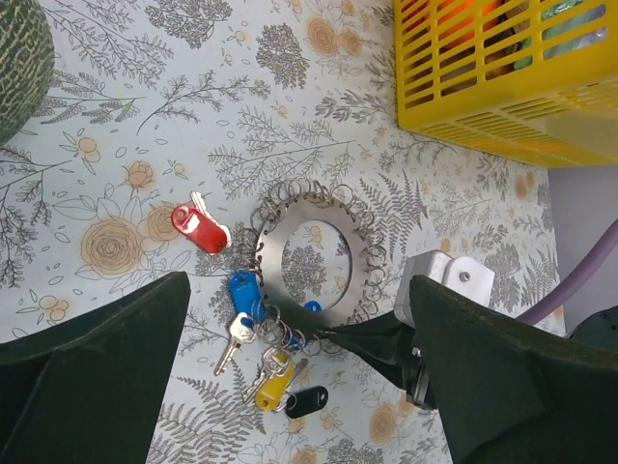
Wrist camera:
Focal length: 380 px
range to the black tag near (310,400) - 34.9 centimeters
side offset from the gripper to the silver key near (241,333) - left 4.8 centimeters
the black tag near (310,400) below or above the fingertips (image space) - below
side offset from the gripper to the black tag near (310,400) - right 1.0 centimeters
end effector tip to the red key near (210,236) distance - 16.8 centimeters
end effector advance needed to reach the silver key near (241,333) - 5.6 centimeters
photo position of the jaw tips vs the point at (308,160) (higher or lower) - lower
